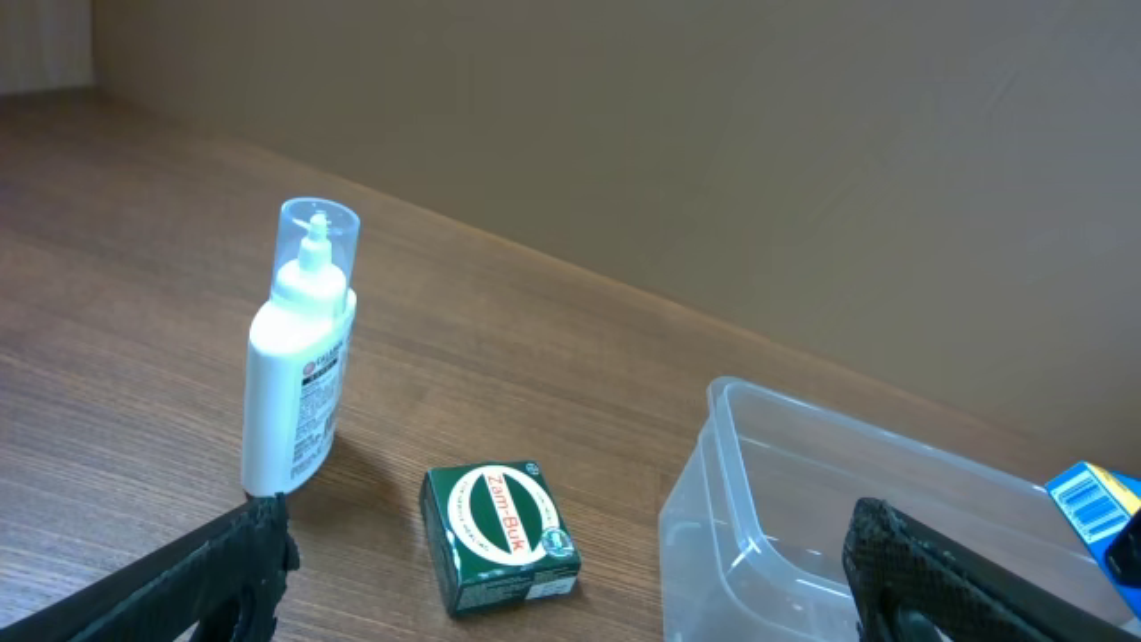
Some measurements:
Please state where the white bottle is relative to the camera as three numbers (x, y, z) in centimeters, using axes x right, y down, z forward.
-10.7, 0.0, 23.0
